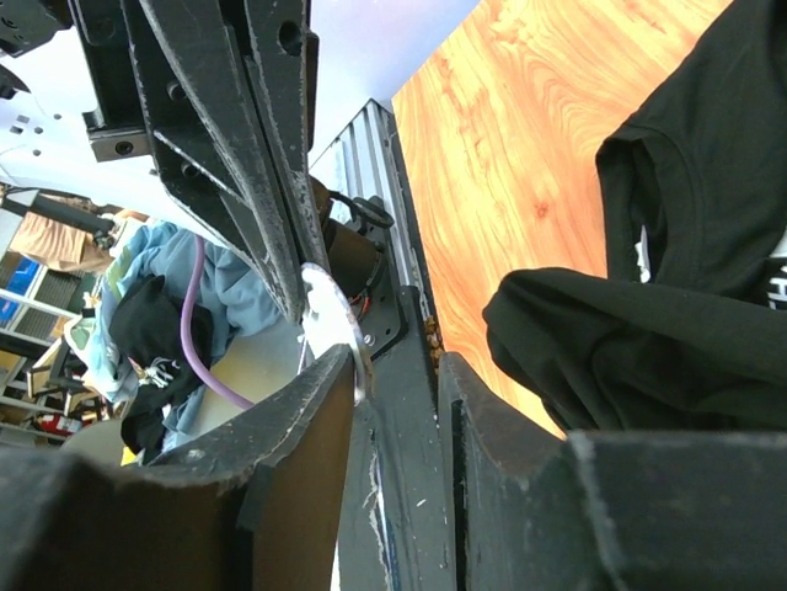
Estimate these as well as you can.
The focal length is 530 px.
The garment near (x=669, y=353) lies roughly 0.140m from the fingertips.
